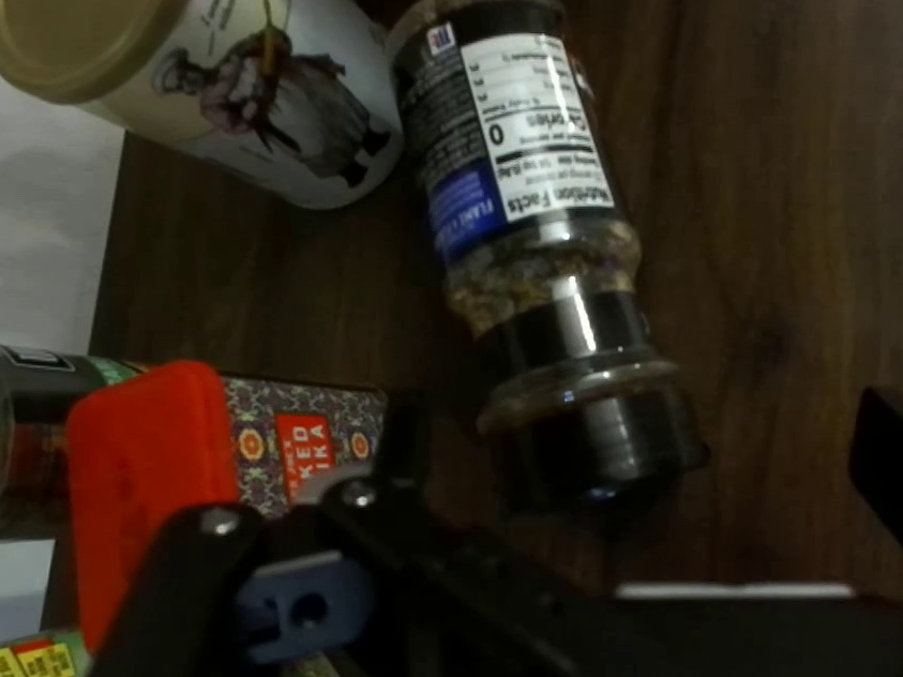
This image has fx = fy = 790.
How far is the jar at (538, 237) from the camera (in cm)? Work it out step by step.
Real span ≈ 4.5 cm
Endpoints: (446, 267), (623, 211)
Span in pixels = √((623 − 446)² + (267 − 211)²) = 186 px
Depth = focal length × real span ÷ span in pixels = 790 × 4.5 ÷ 186 = 19.1 cm
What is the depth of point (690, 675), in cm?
7.3
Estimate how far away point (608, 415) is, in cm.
17.4
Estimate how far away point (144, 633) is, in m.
0.09
